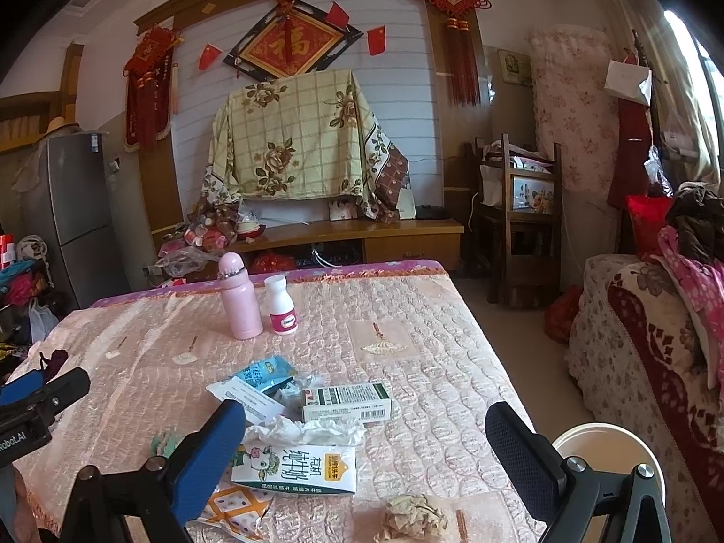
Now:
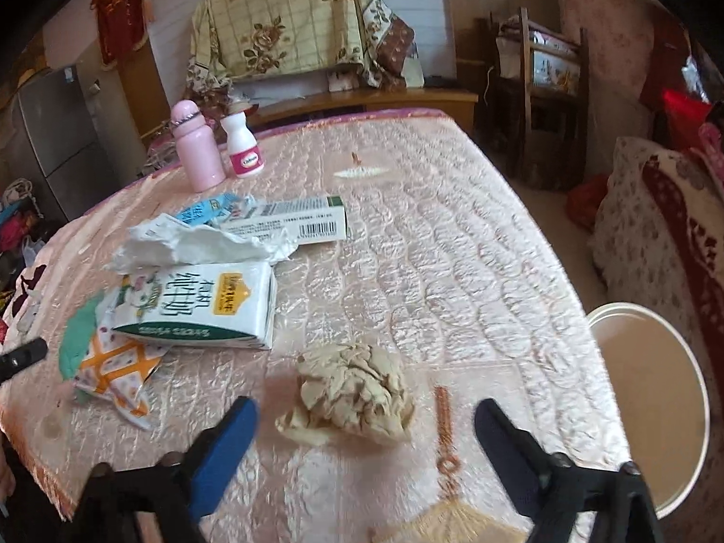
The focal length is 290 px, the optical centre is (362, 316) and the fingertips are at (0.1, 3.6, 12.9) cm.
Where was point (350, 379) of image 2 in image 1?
[419, 513]
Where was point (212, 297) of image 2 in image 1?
[322, 469]
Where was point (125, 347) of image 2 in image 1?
[231, 490]
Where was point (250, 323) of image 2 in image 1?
[350, 485]
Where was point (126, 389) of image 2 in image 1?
[247, 523]
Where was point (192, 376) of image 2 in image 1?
[292, 512]
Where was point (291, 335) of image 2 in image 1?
[364, 487]
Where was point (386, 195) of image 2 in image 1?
[409, 375]
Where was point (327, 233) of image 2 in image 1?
[378, 416]
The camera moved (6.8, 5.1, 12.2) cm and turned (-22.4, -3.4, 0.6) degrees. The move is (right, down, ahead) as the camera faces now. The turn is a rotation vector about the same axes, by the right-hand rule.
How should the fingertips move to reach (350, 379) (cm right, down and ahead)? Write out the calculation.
Same point in image 1: (419, 513)
Lens distortion: too large to triangulate
Estimated depth ~ 12.2 cm
Right of the camera = (x - centre x) * depth / focal length = (350 - 362) * 12.2 / 290 = -0.5 cm
Down from the camera = (y - centre y) * depth / focal length = (379 - 316) * 12.2 / 290 = 2.7 cm
Offset = (right, down, depth) - fingertips = (-0.5, 2.7, 12.2) - (0.1, 3.6, 12.9) = (-0.6, -0.9, -0.7) cm
Between the fingers? maybe
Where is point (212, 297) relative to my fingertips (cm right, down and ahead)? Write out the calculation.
Same point in image 1: (322, 469)
Lens distortion: too large to triangulate
Estimated depth ~ 15.4 cm
Right of the camera ~ -8.8 cm
Down from the camera ~ -1.2 cm
Offset = (right, down, depth) - fingertips = (-8.8, -1.2, 15.4) - (0.1, 3.6, 12.9) = (-8.9, -4.8, 2.5) cm
Between the fingers? no
